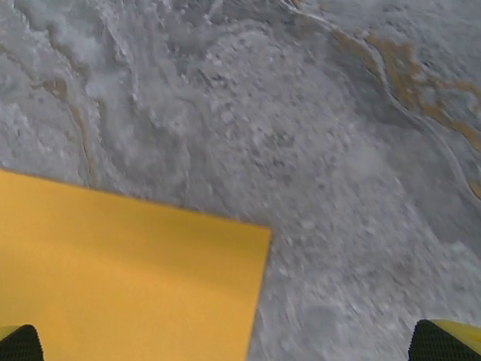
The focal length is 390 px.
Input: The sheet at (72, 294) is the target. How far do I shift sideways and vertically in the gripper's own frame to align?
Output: Left 2.2 in, down 0.9 in.
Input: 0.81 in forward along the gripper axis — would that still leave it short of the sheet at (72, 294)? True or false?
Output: True.
